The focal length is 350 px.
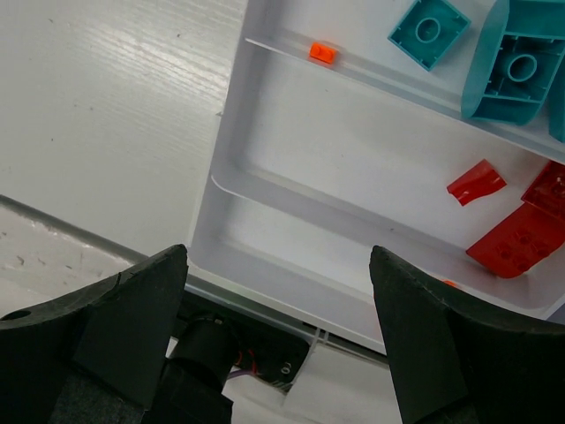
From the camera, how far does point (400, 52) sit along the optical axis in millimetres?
219

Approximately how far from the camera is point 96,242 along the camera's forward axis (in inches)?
14.42

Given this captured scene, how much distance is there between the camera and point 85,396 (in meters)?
0.08

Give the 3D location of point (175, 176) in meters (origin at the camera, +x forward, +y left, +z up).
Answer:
(0.306, 0.101, 0.030)

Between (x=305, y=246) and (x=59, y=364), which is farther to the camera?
(x=305, y=246)

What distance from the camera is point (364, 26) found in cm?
21.6

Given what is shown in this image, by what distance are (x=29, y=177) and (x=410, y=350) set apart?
0.39 metres

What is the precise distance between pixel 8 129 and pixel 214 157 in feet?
0.75

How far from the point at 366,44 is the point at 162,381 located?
0.938ft

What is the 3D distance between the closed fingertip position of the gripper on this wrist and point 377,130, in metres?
0.14

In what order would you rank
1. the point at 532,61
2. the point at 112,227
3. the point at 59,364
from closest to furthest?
the point at 59,364 → the point at 532,61 → the point at 112,227

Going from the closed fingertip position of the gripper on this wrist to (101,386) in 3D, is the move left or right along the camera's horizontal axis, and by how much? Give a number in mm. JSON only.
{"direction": "left", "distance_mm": 40}

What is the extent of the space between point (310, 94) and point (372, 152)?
61 mm

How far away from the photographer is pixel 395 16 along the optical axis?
0.21m

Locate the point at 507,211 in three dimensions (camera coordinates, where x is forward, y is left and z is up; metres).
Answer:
(0.252, -0.160, -0.001)

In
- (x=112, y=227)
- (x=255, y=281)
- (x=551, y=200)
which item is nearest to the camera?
(x=551, y=200)

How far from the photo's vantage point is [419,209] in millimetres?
266

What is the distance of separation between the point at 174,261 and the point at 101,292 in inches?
1.65

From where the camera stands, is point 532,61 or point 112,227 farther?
point 112,227

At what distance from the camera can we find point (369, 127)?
0.805ft

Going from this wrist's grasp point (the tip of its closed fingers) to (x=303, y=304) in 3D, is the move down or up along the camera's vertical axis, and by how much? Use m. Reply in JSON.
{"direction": "down", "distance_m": 0.063}

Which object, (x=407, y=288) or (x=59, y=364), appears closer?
(x=59, y=364)

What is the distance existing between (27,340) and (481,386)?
0.08 metres

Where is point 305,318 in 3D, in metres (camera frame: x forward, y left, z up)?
(0.359, -0.016, -0.112)

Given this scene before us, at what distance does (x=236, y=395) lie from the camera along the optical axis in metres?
0.46

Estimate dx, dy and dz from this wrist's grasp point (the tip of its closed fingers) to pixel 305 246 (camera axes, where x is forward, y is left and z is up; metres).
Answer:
(0.159, -0.020, -0.014)

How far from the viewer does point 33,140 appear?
0.32 metres
